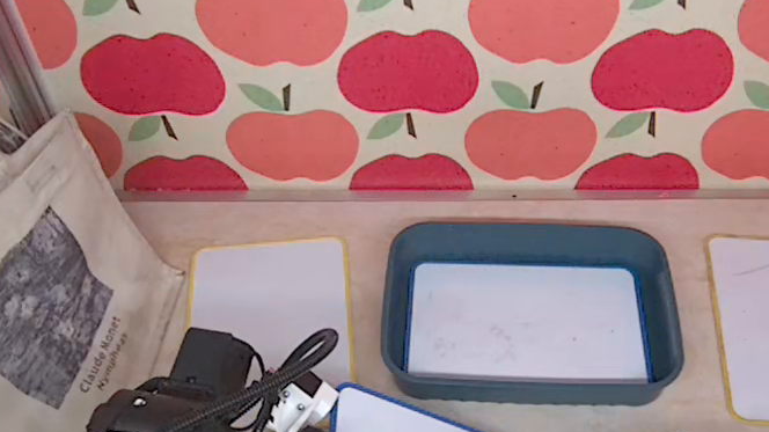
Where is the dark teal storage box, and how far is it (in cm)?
(644, 246), 108.6 cm
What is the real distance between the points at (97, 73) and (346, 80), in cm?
32.5
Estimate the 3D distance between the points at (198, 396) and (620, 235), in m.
0.624
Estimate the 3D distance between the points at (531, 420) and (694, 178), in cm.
49.7
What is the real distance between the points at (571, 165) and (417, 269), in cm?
29.6
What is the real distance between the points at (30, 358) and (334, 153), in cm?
49.9
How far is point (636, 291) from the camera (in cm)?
110.4
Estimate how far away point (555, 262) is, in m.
1.152
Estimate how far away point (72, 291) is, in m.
0.959
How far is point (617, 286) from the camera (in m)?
1.108
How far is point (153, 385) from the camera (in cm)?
67.1
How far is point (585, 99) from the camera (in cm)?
115.5
